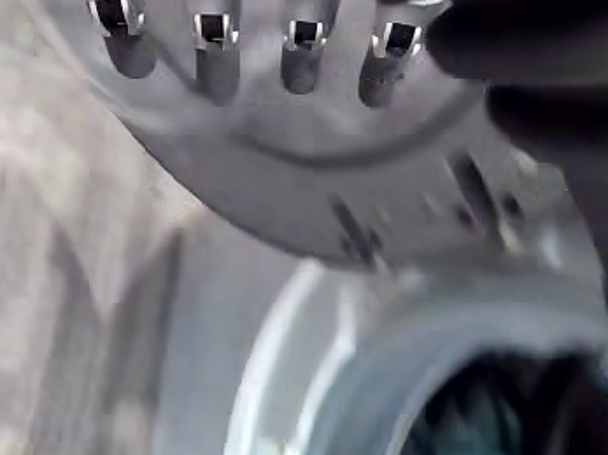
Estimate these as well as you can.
**Question:** how about the spot at pixel <149, 370>, is it farther than 100 centimetres from the camera
1) Yes
2) No
**Answer:** 2

**Question:** how about the spot at pixel <49, 147>, is it farther than 30 centimetres from the camera
1) No
2) Yes
**Answer:** 2

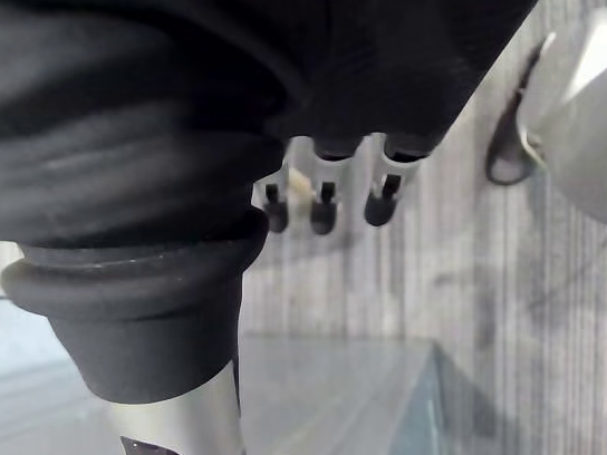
**Question:** how about the spot at pixel <323, 293>, is it farther than 45 centimetres from the camera
1) Yes
2) No
**Answer:** 1

**Question:** how about the spot at pixel <522, 342>, is it farther than 100 centimetres from the camera
1) Yes
2) No
**Answer:** 2

